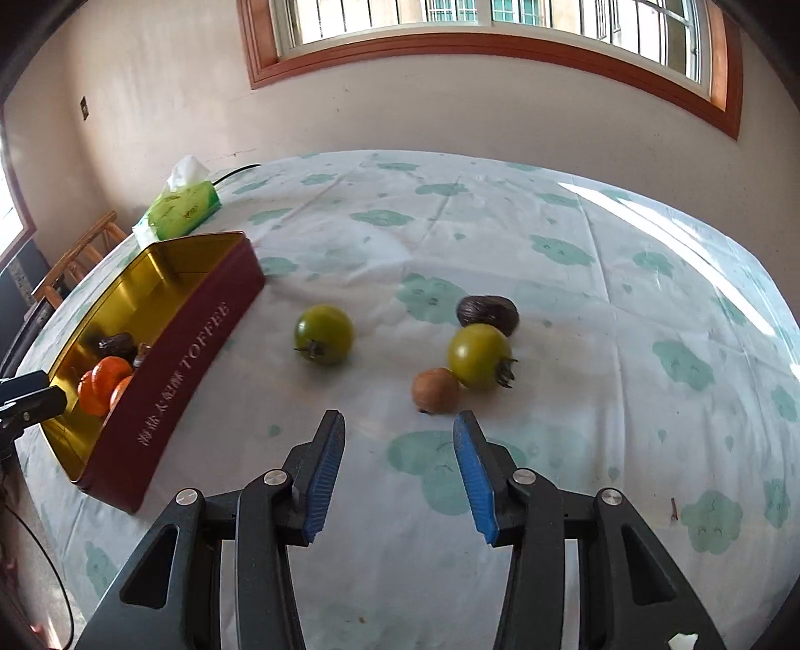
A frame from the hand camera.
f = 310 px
Q: If a scanner moves across this frame right to left, which of the green tomato at (x=323, y=330) or the dark wrinkled fruit at (x=498, y=312) gets scanned earlier?
A: the dark wrinkled fruit
Q: From the camera's view, which of the two is not the leftmost: the dark wrinkled fruit at (x=498, y=312) or the green tomato at (x=323, y=330)?
A: the dark wrinkled fruit
